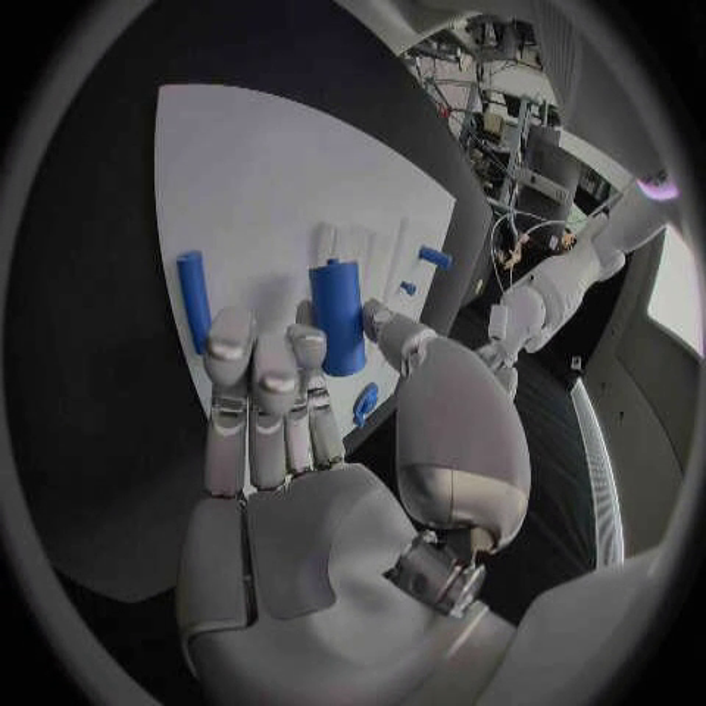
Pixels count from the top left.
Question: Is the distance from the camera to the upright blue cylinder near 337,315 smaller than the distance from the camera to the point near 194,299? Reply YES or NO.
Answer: NO.

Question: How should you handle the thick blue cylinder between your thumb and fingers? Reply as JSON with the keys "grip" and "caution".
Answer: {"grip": "close the thumb and fingers gently around its sides", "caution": "avoid knocking the other blue pieces nearby"}

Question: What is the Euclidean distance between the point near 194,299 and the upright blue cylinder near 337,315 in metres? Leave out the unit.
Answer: 0.084

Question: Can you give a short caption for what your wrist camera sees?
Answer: Robot hand reaching for blue parts

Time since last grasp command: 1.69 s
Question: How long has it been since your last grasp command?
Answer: It has been 1.69 s since my last grasp command.

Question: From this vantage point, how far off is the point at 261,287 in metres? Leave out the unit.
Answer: 0.131

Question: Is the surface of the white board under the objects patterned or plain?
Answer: Plain, with no pattern

